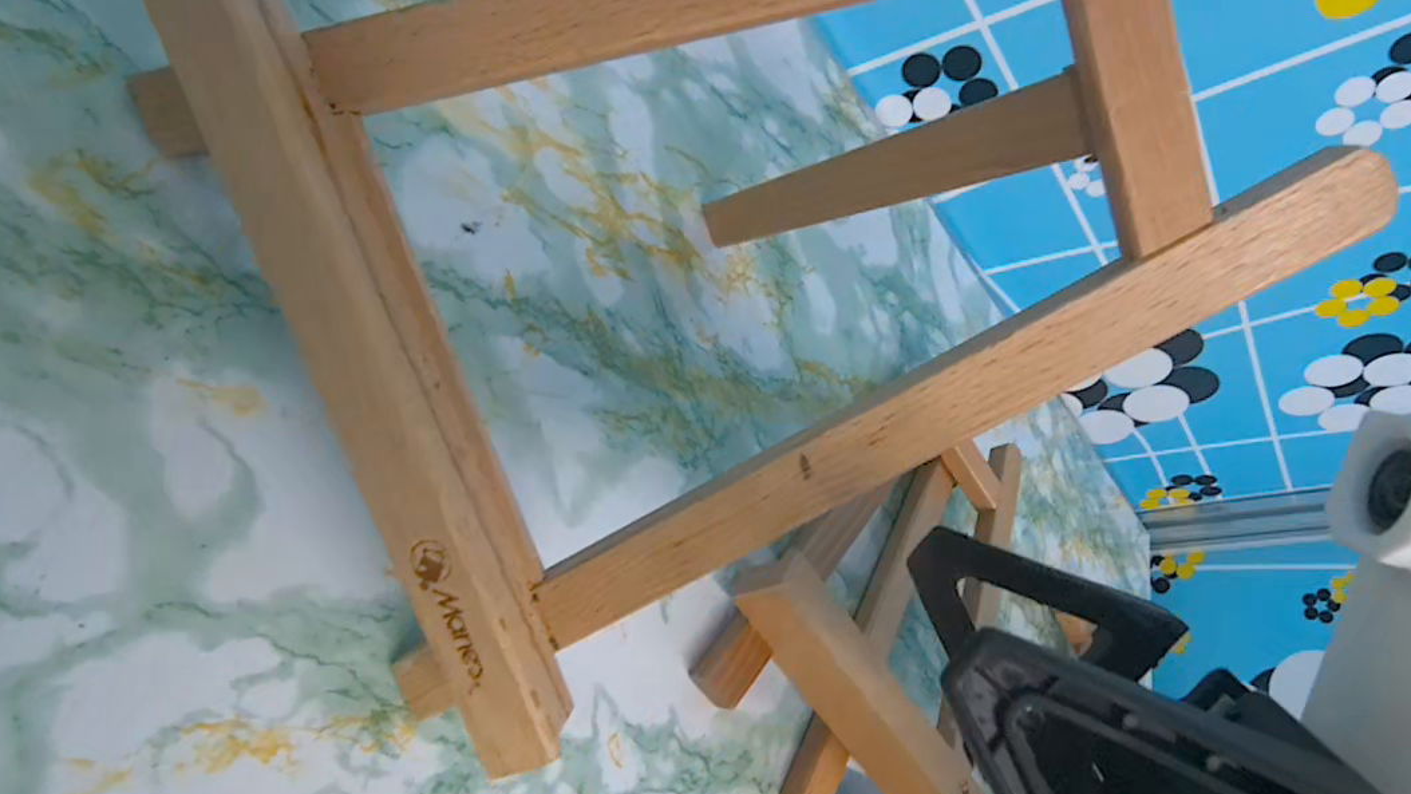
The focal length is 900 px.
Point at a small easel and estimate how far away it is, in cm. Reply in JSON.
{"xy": [264, 93], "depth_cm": 19.9}
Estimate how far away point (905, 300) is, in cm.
58.2
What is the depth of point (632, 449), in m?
0.359
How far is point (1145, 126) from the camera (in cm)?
20.1
